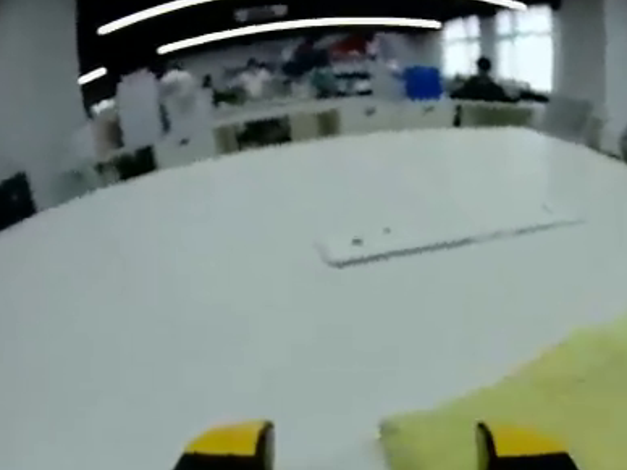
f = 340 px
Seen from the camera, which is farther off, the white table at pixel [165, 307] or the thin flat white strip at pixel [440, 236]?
the thin flat white strip
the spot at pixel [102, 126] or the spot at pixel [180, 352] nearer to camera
the spot at pixel [180, 352]
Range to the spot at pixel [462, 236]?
11.2 inches
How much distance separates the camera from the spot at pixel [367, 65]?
217.7 inches
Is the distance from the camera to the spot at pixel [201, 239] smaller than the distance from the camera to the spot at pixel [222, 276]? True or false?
false
